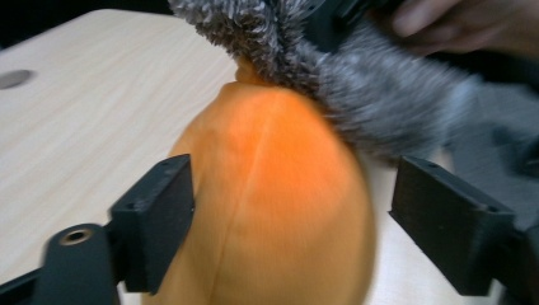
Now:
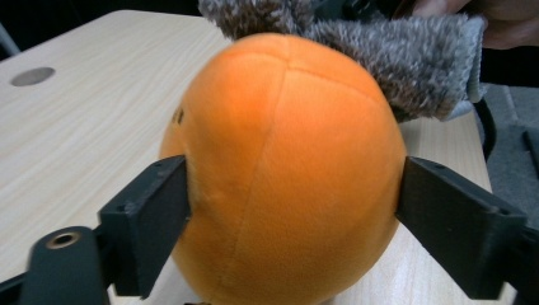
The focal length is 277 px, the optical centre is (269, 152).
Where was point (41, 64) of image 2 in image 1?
[17, 66]
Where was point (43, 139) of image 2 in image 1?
[24, 144]
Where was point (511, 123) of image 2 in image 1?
[482, 121]
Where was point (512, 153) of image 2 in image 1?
[483, 149]
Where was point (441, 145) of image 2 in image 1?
hidden
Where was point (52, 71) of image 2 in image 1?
[29, 75]
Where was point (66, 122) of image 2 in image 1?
[48, 127]
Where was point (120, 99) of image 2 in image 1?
[102, 104]
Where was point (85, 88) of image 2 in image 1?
[66, 92]
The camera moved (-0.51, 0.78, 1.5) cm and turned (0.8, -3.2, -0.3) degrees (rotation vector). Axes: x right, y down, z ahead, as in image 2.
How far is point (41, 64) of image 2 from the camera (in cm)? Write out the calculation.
Match in image 1: (17, 66)
Lens distortion: small
With the camera's turn undone = (17, 66) rotated by (-0.8, 3.2, 0.3) degrees = (45, 73)
Disparity in y = 73 − 64 = 9 px, too small to triangulate
Depth by eye ≈ 38.3 cm
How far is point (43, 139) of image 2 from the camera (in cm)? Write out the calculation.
Match in image 1: (24, 144)
Lens distortion: small
With the camera's turn undone = (24, 144) rotated by (-0.8, 3.2, 0.3) degrees = (50, 147)
Disparity in y = 147 − 139 = 8 px, too small to triangulate
Depth by eye ≈ 26.8 cm
